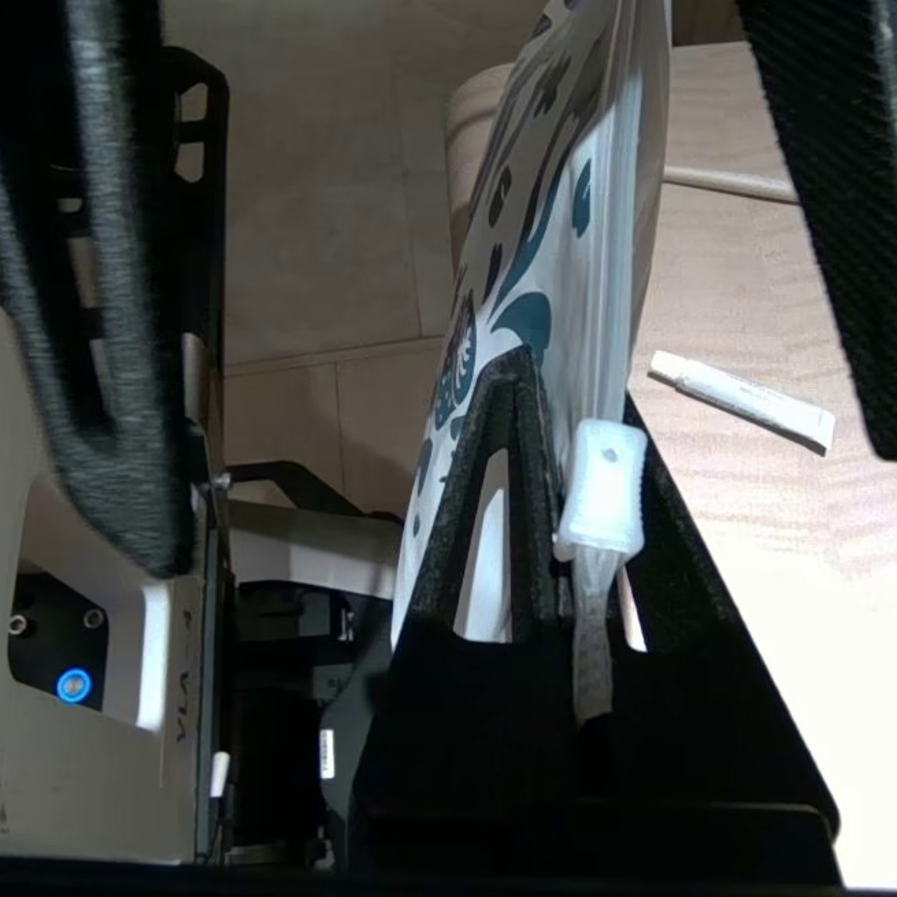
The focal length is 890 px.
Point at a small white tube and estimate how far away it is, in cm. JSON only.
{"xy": [701, 381], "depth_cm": 35.6}
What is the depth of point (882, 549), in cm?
33.1
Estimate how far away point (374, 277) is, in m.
1.305
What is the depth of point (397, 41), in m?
1.521
